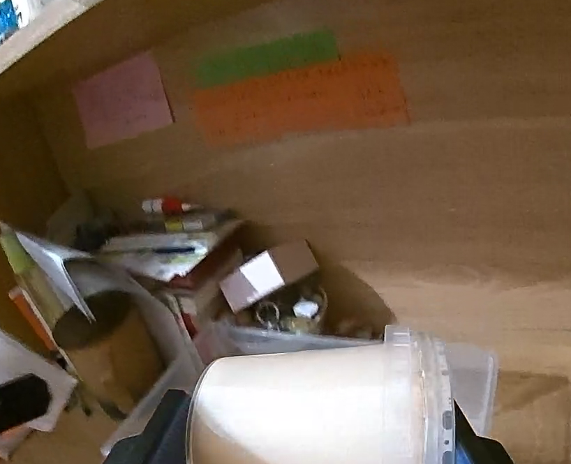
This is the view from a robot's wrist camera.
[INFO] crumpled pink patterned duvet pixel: Can't see any crumpled pink patterned duvet
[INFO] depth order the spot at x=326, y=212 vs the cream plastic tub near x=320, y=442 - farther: spot at x=326, y=212
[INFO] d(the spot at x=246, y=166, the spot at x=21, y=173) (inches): 12.1
